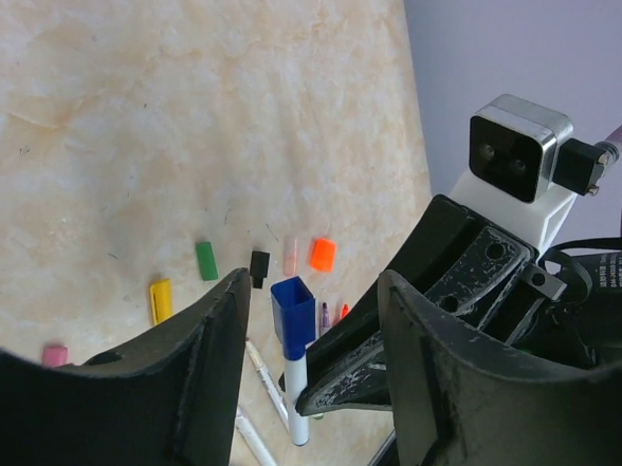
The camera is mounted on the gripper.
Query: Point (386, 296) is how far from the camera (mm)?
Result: 126 mm.
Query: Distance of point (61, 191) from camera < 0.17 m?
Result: No.
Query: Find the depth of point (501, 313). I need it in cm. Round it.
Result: 21 cm.
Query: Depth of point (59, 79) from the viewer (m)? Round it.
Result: 0.26 m.
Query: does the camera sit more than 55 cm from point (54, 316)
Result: No.
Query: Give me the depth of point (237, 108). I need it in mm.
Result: 367 mm.
